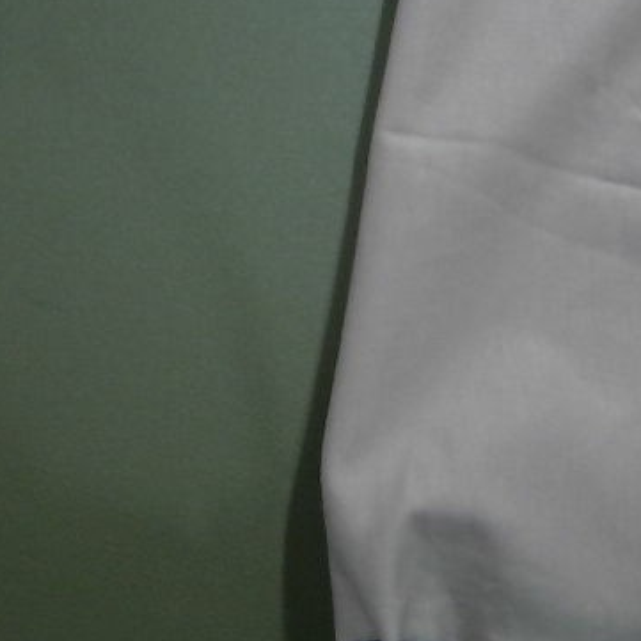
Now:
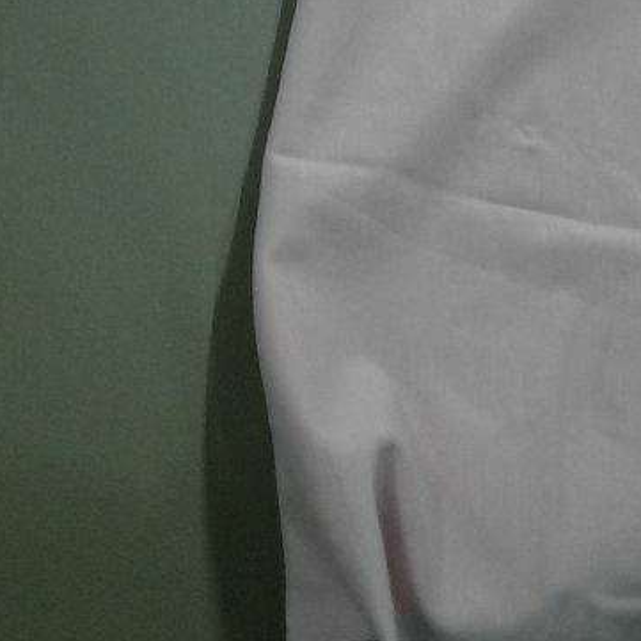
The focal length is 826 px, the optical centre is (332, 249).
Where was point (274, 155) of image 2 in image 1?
[383, 132]
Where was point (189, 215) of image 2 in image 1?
[299, 194]
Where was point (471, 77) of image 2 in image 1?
[586, 50]
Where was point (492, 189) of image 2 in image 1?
[611, 167]
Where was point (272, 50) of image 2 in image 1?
[380, 22]
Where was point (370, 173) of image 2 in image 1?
[484, 150]
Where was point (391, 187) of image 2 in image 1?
[506, 165]
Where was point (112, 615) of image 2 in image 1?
[229, 609]
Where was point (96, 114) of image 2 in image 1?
[203, 89]
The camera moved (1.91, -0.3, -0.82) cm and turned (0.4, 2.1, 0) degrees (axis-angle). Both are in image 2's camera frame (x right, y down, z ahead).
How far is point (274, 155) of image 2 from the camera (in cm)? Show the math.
Match in image 1: (383, 132)
Lens distortion: small
Corrected for the turn = (383, 132) rotated by (-0.4, -2.1, 0) degrees = (353, 138)
Parallax in x = 353 - 274 = 79 px
Pixels from centre = 353 - 332 = 21 px
Depth = (focal length · move right - pixels from centre · move ahead) / parallax = (826 · 1.91 - 21 · (-0.82)) / 79 = (1577.66 - (-17.22)) / 79 = 1594.88 / 79 = 20.2 cm
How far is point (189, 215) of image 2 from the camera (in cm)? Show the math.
Match in image 1: (299, 194)
Lens distortion: small
Corrected for the turn = (299, 194) rotated by (-0.4, -2.1, 0) degrees = (269, 200)
Parallax in x = 269 - 189 = 80 px
Pixels from centre = 269 - 332 = -63 px
Depth = (focal length · move right - pixels from centre · move ahead) / parallax = (826 · 1.91 - (-63) · (-0.82)) / 80 = (1577.66 - 51.66) / 80 = 1526 / 80 = 19.1 cm
